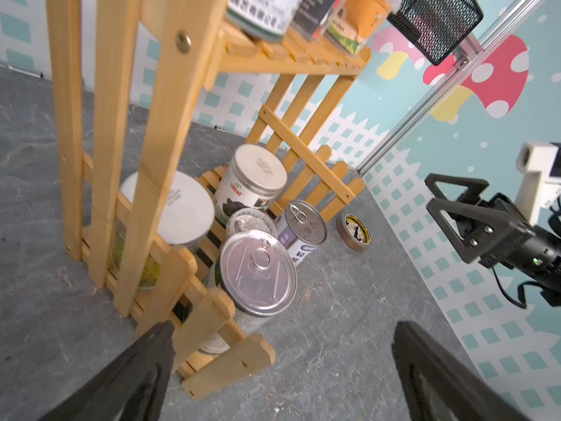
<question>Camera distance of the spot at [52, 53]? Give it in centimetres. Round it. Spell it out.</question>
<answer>thirteen centimetres</answer>
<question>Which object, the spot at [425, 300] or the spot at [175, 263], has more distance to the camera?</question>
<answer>the spot at [425, 300]</answer>
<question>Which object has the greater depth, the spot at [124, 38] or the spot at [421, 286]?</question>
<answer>the spot at [421, 286]</answer>
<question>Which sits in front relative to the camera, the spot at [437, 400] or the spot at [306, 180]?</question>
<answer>the spot at [437, 400]</answer>
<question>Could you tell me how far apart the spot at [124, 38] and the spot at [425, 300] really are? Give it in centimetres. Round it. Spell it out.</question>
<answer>seventy-two centimetres</answer>
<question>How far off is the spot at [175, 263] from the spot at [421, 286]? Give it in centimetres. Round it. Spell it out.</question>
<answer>sixty-seven centimetres</answer>
